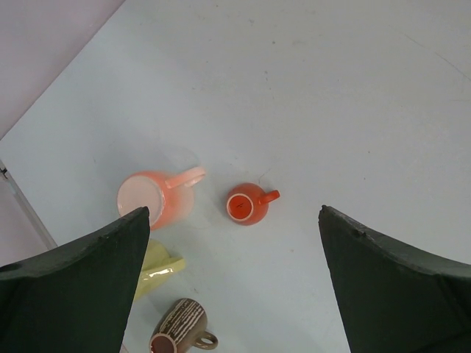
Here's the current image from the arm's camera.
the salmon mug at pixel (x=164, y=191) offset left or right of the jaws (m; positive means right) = -0.10
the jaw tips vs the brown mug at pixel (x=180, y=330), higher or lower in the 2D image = higher
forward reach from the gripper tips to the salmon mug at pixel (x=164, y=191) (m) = 0.15
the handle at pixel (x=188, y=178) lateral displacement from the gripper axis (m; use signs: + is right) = -0.07
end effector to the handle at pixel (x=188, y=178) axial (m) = 0.18
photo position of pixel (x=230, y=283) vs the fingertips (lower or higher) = lower
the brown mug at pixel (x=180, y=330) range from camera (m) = 0.40
